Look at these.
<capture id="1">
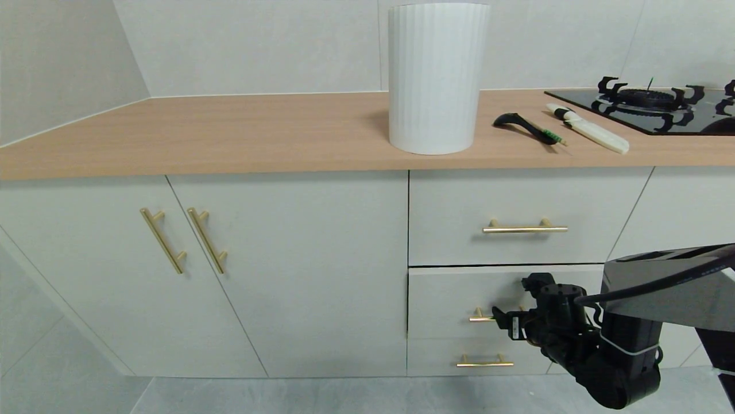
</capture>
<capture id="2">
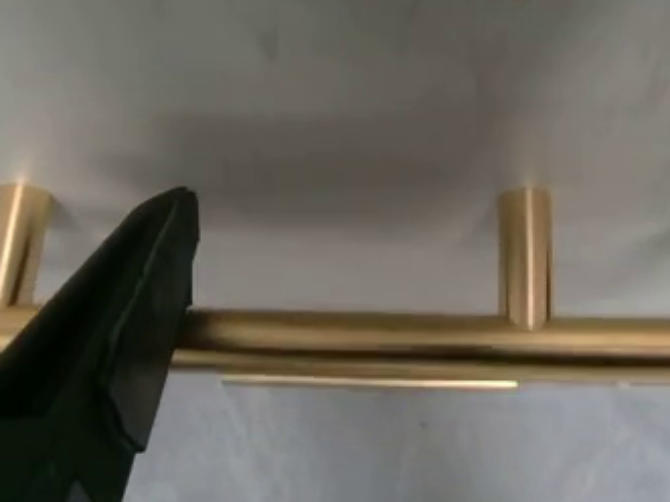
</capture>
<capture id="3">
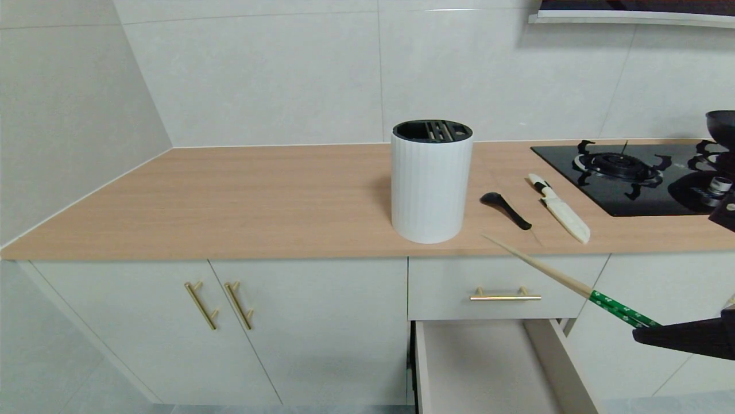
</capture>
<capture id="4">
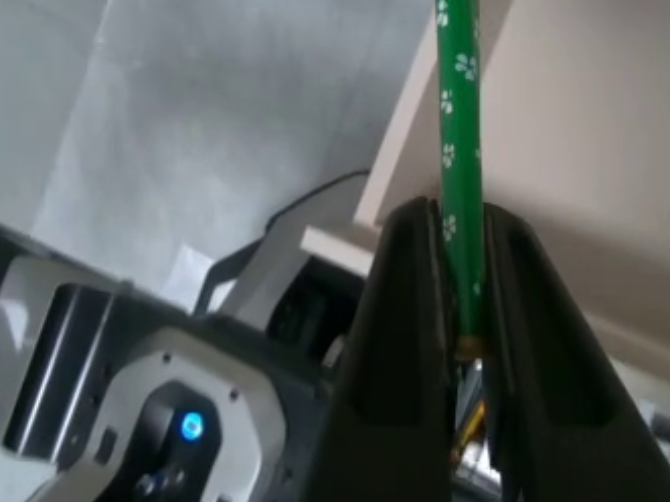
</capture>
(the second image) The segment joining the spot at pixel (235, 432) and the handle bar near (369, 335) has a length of 41cm.
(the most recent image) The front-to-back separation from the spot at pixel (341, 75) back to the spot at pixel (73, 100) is 26cm.
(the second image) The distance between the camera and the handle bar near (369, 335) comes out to 12cm.
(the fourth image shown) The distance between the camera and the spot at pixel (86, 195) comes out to 135cm.
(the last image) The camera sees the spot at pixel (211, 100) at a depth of 119cm.
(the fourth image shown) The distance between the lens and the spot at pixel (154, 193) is 127cm.
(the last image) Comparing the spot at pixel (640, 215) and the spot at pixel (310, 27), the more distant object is the spot at pixel (310, 27).
